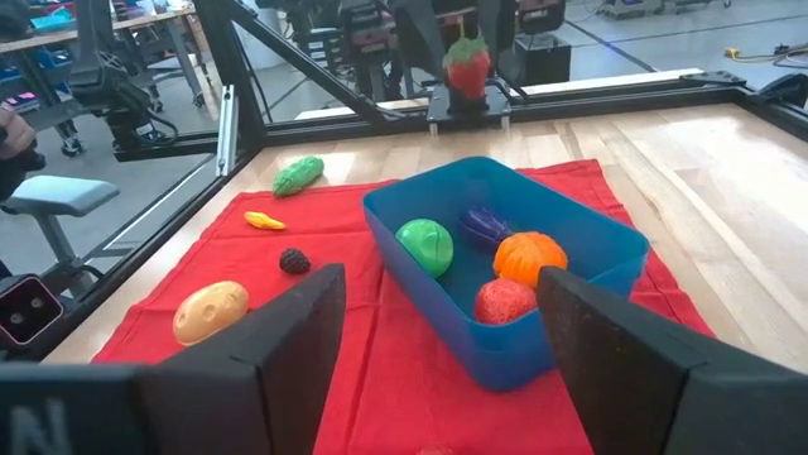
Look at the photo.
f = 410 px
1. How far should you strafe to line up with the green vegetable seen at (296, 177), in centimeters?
14.8 centimeters to the left
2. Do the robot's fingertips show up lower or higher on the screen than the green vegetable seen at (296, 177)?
lower
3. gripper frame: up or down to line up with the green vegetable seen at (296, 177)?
down
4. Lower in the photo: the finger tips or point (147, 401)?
point (147, 401)
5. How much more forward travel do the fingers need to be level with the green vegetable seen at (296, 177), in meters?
about 0.415 meters
